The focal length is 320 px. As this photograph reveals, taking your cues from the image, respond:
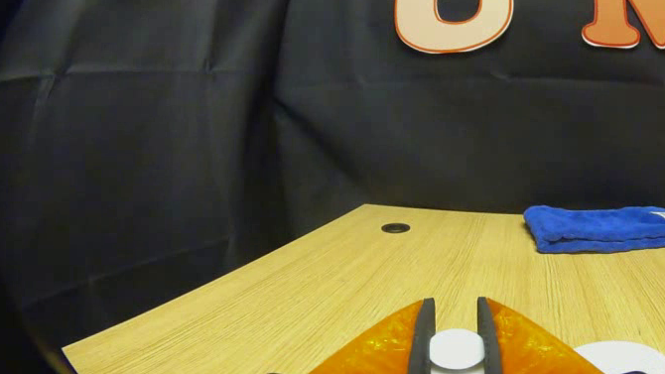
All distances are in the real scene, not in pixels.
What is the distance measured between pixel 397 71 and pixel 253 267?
55.6 centimetres

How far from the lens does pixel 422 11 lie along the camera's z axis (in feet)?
2.01

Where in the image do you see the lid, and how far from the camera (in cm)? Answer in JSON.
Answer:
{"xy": [456, 350], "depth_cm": 9.8}

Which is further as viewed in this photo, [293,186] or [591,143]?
[293,186]

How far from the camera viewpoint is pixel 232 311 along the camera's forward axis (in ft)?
1.12

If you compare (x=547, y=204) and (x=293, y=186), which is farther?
(x=293, y=186)

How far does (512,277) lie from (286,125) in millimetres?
708

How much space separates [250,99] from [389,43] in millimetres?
360

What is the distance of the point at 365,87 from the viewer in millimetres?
742

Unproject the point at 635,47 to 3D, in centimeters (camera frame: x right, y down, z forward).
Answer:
(54.4, -31.0, 33.4)

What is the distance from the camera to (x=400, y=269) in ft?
1.47

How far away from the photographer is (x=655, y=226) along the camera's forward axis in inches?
12.33

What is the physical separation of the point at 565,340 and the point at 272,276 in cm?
38.1

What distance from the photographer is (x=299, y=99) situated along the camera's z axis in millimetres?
848

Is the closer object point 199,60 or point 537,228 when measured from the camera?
point 537,228

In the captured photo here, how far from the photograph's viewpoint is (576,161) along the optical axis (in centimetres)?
48.5

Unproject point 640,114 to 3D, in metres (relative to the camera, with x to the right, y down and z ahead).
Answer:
(0.564, -0.154, 0.370)

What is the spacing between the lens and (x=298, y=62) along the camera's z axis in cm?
82.7
